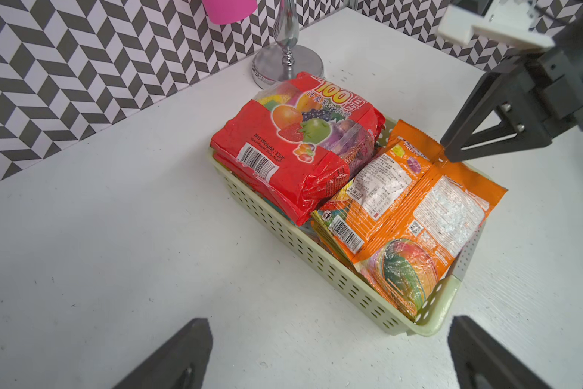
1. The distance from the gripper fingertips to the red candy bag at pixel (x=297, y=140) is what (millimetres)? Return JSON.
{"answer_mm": 205}
